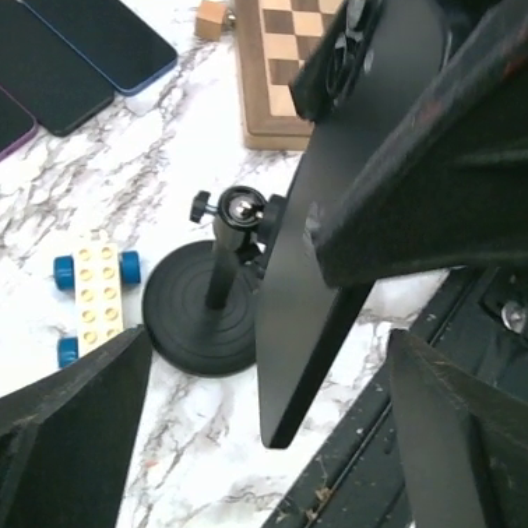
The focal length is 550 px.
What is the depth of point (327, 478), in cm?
41.8
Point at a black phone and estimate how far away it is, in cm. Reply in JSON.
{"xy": [0, 35], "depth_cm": 48.1}
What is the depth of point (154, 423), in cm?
40.4
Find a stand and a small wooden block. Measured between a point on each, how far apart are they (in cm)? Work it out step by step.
Stand: pixel (190, 333), depth ≈ 41.8 cm
Small wooden block: pixel (211, 16), depth ≈ 51.8 cm
Difference across the image ≈ 29.0 cm
Depth difference = 51.8 - 41.8 = 10.0 cm
Distance = sqrt(difference across the image^2 + depth difference^2) = sqrt(29.0^2 + 10.0^2) = 30.7 cm
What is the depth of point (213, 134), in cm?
50.1
